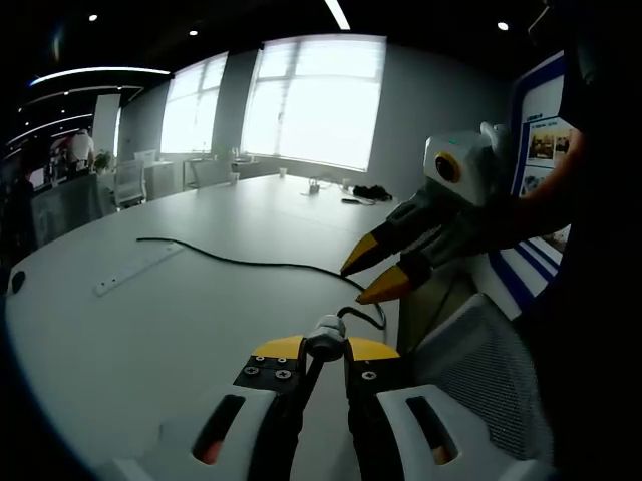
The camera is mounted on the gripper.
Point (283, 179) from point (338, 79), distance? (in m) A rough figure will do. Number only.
1.6
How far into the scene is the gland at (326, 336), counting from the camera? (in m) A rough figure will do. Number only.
0.1
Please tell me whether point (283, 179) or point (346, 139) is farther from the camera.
point (346, 139)
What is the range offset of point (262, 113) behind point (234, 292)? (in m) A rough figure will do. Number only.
2.1
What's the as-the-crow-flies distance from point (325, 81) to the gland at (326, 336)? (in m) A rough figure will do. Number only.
2.9
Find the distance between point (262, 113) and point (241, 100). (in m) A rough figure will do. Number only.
0.5
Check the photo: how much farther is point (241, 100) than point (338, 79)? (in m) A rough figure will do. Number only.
0.5
